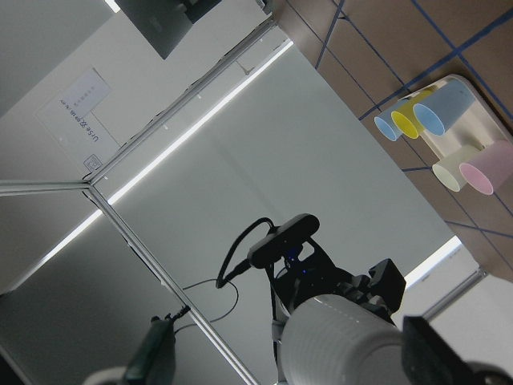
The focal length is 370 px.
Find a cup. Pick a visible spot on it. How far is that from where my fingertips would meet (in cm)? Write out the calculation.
Where the fingertips would meet: pixel (285, 326), depth ≈ 16.0 cm
Cup: pixel (438, 111), depth ≈ 65.7 cm
Ahead = object depth − fingertip depth = 65.7 − 16.0 = 49.7 cm
Right of the fingertips ≈ 30.7 cm
Down from the fingertips ≈ -20.0 cm
Distance = √(ahead² + right² + down²) = √(49.7² + 30.7² + (-20.0)²) = 61.7 cm
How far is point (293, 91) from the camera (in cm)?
248.1
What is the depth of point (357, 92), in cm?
116.6
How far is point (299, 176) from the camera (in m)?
2.507
